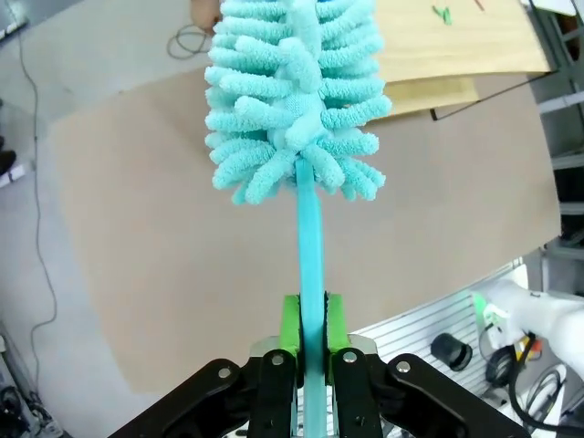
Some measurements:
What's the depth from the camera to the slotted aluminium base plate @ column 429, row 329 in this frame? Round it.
84 centimetres
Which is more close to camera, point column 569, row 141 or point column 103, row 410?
point column 103, row 410
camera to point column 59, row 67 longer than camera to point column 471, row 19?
yes
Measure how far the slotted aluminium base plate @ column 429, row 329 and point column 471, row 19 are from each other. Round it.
78 centimetres
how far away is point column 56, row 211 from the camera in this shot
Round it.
131 centimetres
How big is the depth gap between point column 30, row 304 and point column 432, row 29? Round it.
101 centimetres
